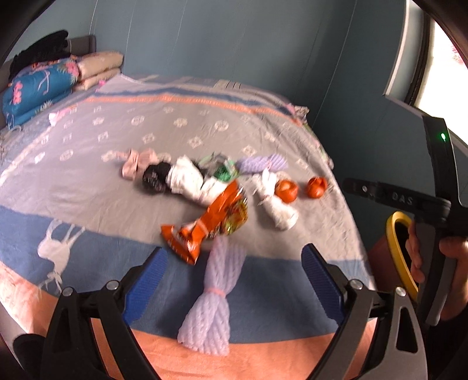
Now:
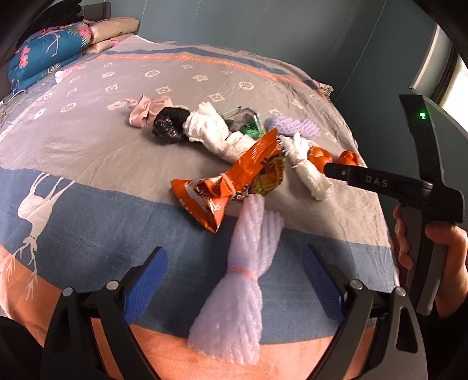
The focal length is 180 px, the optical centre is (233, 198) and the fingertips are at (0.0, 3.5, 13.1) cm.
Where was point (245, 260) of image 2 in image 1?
[215, 283]
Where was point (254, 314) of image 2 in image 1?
[222, 319]
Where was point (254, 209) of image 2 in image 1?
[220, 246]
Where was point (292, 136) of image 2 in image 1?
[261, 173]
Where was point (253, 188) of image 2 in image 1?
[223, 227]
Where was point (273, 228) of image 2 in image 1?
[237, 258]
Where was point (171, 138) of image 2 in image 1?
[158, 191]
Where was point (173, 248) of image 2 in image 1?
[166, 276]
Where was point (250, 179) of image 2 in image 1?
[219, 221]
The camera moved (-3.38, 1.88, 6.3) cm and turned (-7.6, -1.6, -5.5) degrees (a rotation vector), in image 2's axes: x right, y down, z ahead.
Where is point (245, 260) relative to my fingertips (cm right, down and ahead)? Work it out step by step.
Match in image 1: (215, 283)
Lens distortion: too large to triangulate
Depth: about 13.8 cm
Right of the camera: about 0.9 cm
Down from the camera: about 5.0 cm
Offset = (right, down, depth) - fingertips = (0.9, 5.0, 13.8) - (0.0, 3.5, 13.1) = (0.9, 1.5, 0.7) cm
Between the fingers? maybe
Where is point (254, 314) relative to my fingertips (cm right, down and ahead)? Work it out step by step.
Match in image 1: (222, 319)
Lens distortion: too large to triangulate
Depth: about 11.5 cm
Right of the camera: about 1.5 cm
Down from the camera: about 8.8 cm
Offset = (right, down, depth) - fingertips = (1.5, 8.8, 11.5) - (0.0, 3.5, 13.1) = (1.5, 5.3, -1.6) cm
Between the fingers? no
